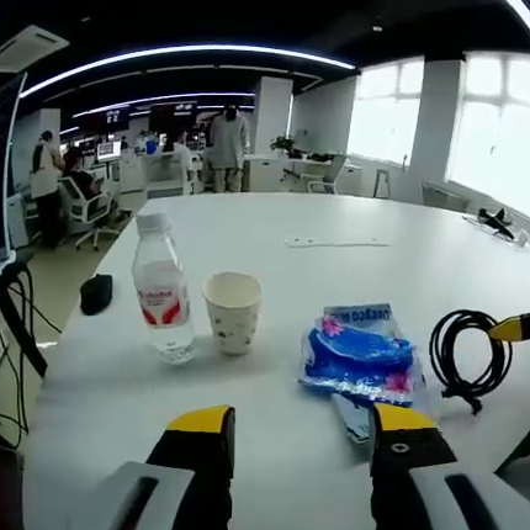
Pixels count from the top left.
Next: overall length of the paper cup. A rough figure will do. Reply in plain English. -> The estimated length of the paper cup is 99 mm.
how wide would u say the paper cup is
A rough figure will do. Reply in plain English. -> The paper cup measures 55 mm across.
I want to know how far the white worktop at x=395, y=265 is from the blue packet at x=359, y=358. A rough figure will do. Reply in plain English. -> In the real scene, the white worktop and the blue packet are separated by 358 mm, point to point.
